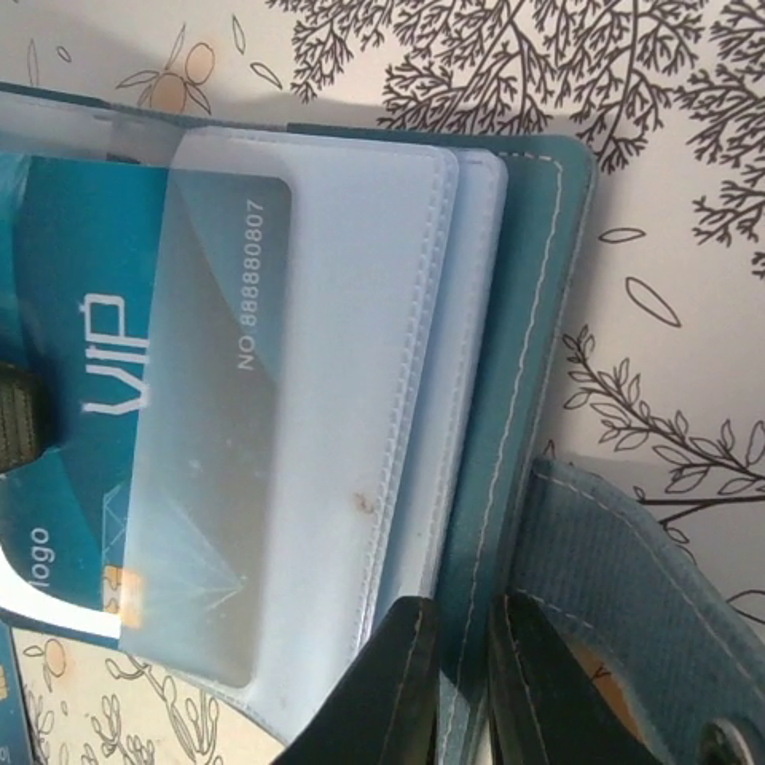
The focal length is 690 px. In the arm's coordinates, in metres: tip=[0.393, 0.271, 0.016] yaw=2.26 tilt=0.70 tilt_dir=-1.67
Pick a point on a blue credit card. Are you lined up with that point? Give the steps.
Blue credit card: at (74, 219)
Where the gripper would land if lowered vertically: (472, 631)
Offset right in the picture: about -0.061 m
Offset up in the picture: about 0.062 m
Picture right, in the arm's axes = (cos(yaw), sin(yaw)) = (cos(2.26), sin(2.26)) = (-0.636, 0.772)
Picture up, in the arm's axes = (-sin(yaw), cos(yaw)) = (-0.772, -0.636)
Move = offset right * picture right + offset up * picture up = -0.061 * (-0.636, 0.772) + 0.062 * (-0.772, -0.636) = (-0.009, -0.087) m
Target = tip + move = (0.393, 0.271) + (-0.009, -0.087) = (0.384, 0.184) m
Length of the move = sqrt((-0.009)^2 + (-0.087)^2) = 0.087 m
Lined up (within 0.02 m)? 0.087 >= 0.02, so no
